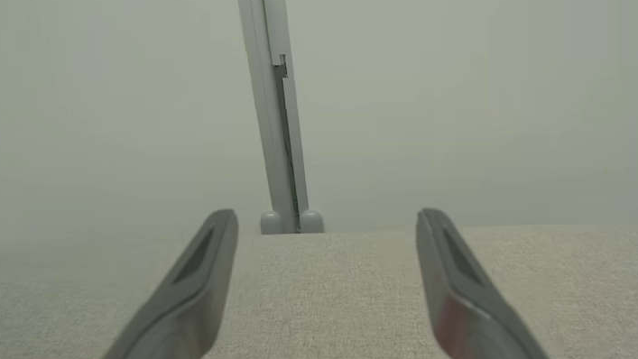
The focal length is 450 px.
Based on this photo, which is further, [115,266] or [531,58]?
[531,58]

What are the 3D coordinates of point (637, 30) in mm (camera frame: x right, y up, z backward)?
(443, 208, -615)

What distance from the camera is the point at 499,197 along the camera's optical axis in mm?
732

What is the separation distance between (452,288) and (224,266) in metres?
0.045

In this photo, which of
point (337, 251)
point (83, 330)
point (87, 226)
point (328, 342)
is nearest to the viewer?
point (328, 342)

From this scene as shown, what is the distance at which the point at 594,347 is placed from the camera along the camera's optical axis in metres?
0.260

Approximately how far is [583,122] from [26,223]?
0.979 m

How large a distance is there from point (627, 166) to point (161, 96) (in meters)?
0.741

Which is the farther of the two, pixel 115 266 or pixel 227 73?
pixel 227 73

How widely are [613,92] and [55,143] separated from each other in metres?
0.895

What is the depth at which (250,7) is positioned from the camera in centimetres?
65.6

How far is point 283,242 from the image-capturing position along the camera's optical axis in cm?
43.1

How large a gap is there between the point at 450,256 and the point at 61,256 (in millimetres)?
456

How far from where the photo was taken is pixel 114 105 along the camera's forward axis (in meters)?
0.730

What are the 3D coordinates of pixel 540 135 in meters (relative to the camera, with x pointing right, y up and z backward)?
(0.339, 0.067, -0.686)

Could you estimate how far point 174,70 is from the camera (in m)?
0.700

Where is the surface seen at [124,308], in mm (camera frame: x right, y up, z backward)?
(-148, -97, -337)

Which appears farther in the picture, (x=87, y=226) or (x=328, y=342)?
(x=87, y=226)

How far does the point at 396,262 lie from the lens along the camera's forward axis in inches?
14.81

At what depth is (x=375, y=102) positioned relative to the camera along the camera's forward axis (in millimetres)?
692

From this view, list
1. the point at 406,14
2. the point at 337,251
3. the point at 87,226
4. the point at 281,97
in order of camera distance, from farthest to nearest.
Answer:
the point at 87,226 > the point at 281,97 > the point at 406,14 > the point at 337,251

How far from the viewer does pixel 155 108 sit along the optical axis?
0.727 meters

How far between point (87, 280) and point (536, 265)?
375mm
